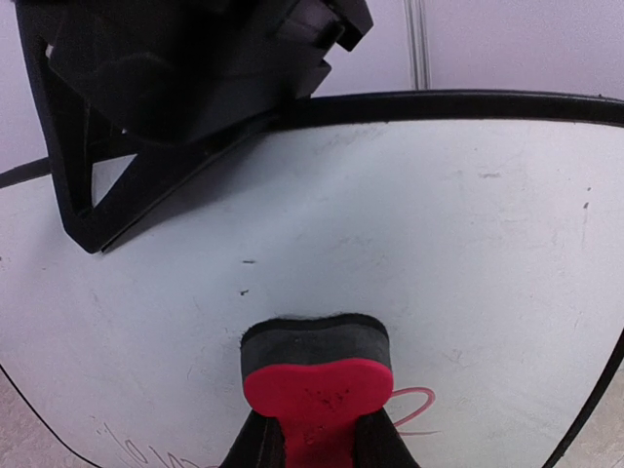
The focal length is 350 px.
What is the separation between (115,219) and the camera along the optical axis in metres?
0.082

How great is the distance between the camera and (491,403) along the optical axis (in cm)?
9.3

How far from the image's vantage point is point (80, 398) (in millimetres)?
173

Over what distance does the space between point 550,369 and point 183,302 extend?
11.7 centimetres

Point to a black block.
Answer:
[175,88]

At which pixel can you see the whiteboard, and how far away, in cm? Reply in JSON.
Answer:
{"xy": [458, 244], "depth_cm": 7.3}

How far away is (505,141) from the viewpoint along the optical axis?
61 millimetres

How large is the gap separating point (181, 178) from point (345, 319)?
0.053 meters

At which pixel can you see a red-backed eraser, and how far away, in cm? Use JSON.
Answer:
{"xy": [317, 376], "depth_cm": 6.8}

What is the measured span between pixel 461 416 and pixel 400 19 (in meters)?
0.723

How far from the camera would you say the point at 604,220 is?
0.063 m

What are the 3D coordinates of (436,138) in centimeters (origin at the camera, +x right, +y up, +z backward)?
(2.5, 1.9, -6.5)

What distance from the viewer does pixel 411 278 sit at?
0.262ft

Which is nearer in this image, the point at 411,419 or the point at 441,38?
the point at 411,419

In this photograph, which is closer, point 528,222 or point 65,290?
point 528,222

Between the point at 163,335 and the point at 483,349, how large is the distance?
0.345 feet

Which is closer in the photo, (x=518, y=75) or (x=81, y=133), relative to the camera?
(x=81, y=133)

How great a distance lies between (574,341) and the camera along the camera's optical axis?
77mm

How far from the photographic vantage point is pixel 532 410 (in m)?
0.091

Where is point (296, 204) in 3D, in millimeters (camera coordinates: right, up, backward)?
(-4, 7, -78)
